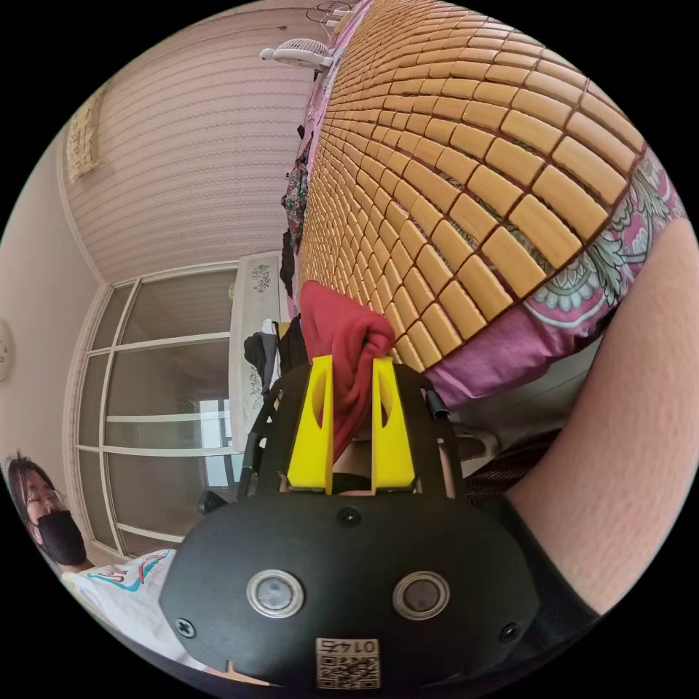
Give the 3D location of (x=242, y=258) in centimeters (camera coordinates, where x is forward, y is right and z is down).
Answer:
(206.7, -126.1, -115.6)

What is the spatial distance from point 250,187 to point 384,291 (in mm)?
2167

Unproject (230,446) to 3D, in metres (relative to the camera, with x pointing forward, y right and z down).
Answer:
(1.354, -0.932, 0.704)

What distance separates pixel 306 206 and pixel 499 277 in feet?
3.189

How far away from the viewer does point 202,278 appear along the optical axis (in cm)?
202.1

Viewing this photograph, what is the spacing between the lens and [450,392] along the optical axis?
189 mm

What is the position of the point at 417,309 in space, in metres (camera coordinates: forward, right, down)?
(0.183, 0.064, -0.044)

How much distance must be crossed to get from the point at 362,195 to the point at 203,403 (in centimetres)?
192.6

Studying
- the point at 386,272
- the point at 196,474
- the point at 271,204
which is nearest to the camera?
the point at 386,272

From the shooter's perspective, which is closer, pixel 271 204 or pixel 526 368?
pixel 526 368

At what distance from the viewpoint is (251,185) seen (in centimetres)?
140.4

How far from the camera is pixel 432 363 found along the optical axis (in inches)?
6.99

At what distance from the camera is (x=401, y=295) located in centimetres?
20.2

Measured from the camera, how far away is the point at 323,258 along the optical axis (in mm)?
552

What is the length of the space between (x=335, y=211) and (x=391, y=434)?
1.668 ft

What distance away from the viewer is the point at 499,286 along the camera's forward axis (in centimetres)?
10.4

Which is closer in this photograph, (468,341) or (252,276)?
(468,341)

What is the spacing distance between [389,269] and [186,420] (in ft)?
6.552

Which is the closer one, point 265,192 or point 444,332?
point 444,332

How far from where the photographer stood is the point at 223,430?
143.3 cm

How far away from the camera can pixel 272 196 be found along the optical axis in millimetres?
1583

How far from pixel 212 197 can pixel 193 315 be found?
1256 millimetres

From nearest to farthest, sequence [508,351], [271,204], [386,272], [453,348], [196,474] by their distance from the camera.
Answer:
[508,351] < [453,348] < [386,272] < [196,474] < [271,204]
